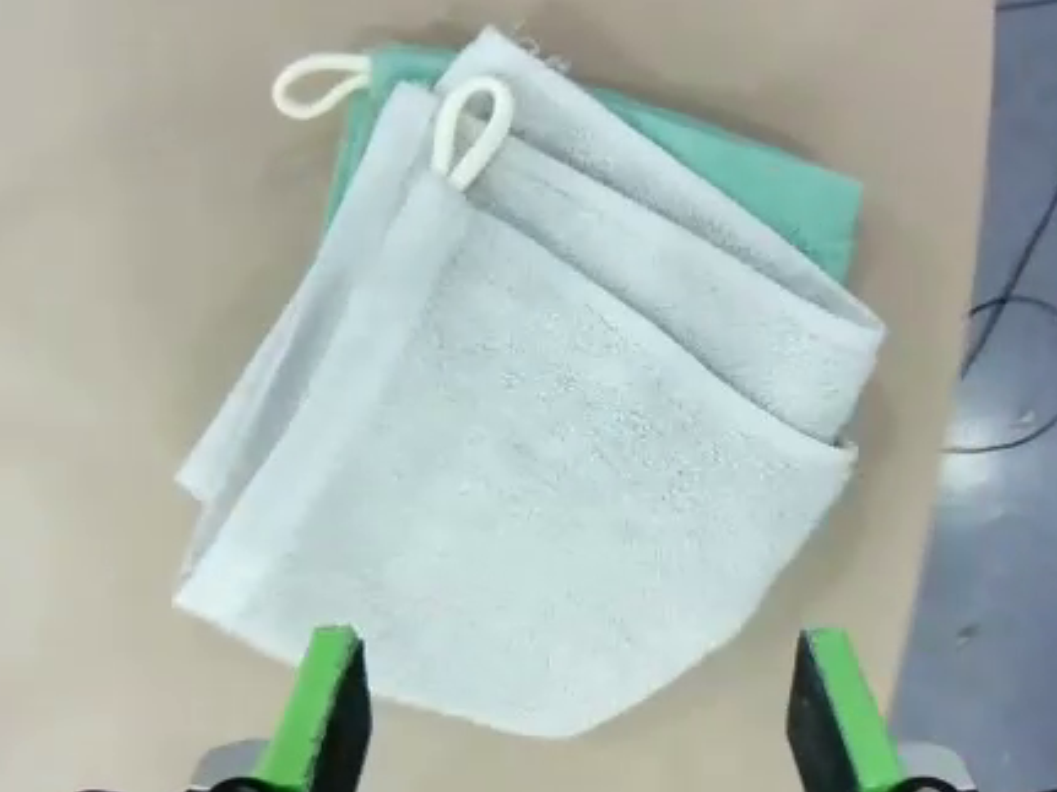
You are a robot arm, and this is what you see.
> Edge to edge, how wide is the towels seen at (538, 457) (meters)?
0.174 m
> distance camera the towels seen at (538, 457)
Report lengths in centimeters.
26.3 cm
